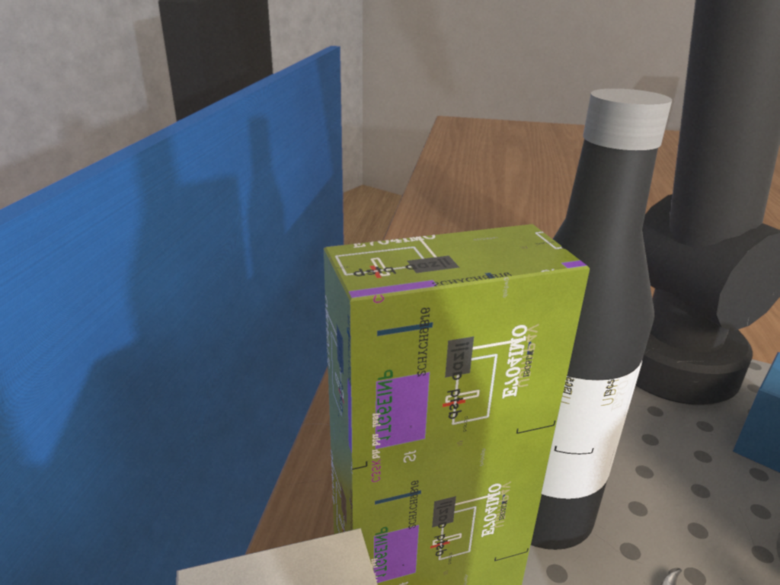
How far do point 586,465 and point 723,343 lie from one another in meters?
0.206

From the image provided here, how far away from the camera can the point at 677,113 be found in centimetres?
242.1

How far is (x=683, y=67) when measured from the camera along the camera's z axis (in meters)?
2.344

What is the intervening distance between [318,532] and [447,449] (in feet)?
0.440

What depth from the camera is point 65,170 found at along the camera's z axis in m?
2.106

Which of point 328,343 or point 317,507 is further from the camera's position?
point 317,507

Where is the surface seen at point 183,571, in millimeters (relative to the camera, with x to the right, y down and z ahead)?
(-75, 101, 214)

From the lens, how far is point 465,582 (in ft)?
0.927

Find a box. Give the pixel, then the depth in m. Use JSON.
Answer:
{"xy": [447, 396], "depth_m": 0.219}

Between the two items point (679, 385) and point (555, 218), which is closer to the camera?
point (679, 385)

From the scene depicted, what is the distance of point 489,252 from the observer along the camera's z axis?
0.713 feet

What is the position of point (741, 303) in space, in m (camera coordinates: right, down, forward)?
(0.231, 0.007, 0.388)

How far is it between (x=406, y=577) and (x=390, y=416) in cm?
9.8

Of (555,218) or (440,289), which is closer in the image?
(440,289)

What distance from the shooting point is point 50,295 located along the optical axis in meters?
0.437

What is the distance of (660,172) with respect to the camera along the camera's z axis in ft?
2.968

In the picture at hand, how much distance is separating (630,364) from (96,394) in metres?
0.435

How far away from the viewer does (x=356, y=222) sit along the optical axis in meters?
3.063
